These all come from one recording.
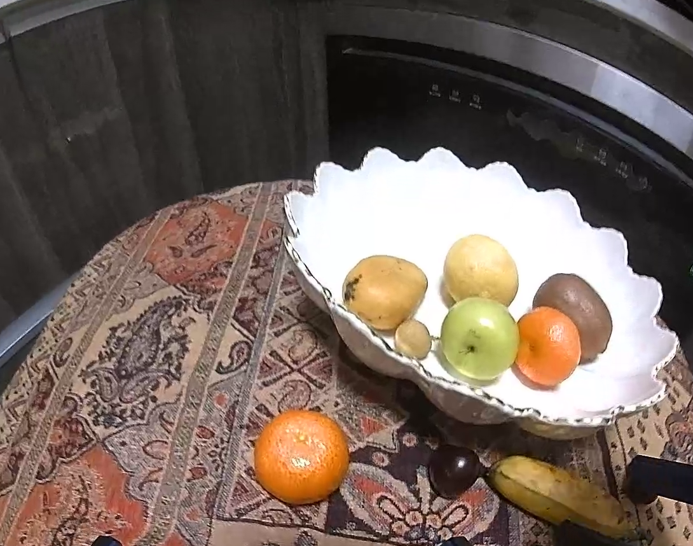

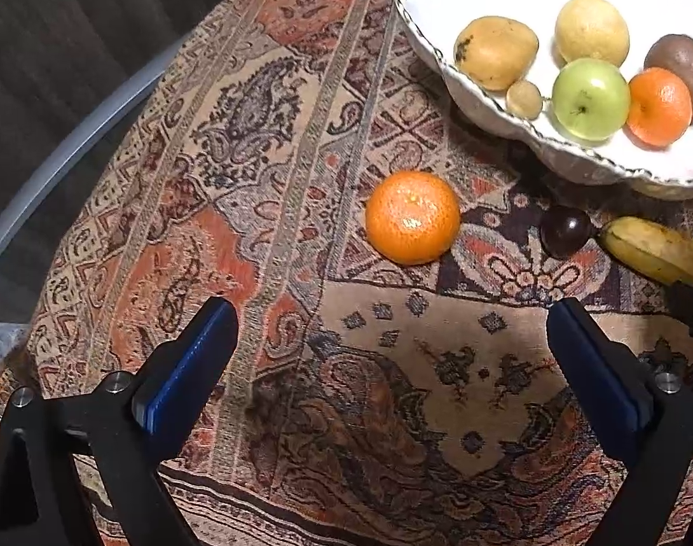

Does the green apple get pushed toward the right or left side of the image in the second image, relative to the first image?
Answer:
right
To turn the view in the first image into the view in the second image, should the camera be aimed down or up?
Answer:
down
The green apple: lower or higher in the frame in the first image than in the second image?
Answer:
lower
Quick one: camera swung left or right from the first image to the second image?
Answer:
left
